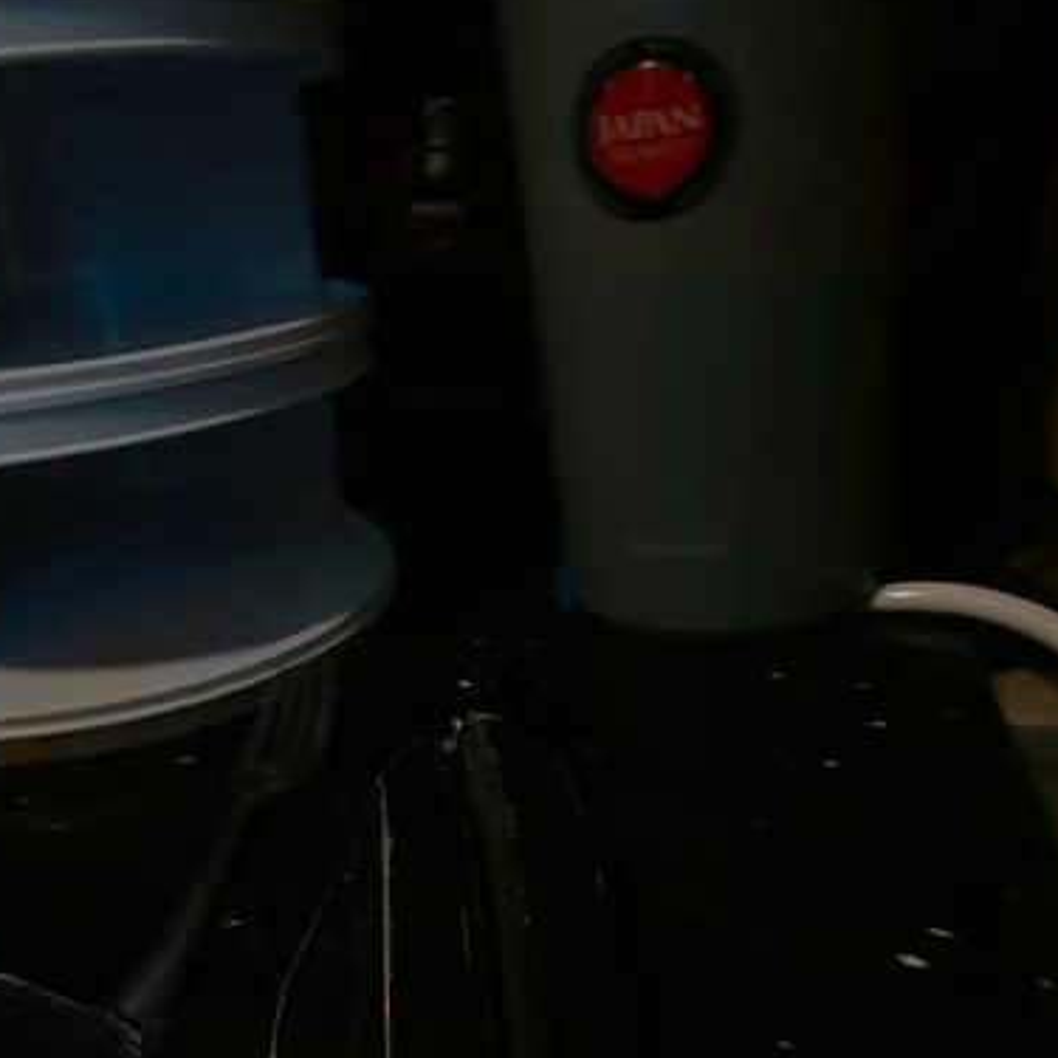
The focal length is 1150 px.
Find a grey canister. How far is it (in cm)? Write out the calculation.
Location: (706, 300)
Opposite edges: (536, 288), (896, 271)
Size in pixels = √((896 − 536)² + (288 − 271)²) = 360 px
Physical size ≈ 10.8 cm
Distance = focal length × physical size / size in pixels = 1150 × 10.8 / 360 = 34.5 cm
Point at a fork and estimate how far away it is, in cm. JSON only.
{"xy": [241, 811], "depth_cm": 31.3}
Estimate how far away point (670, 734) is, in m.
0.328
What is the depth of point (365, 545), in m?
0.448
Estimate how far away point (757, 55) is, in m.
0.309
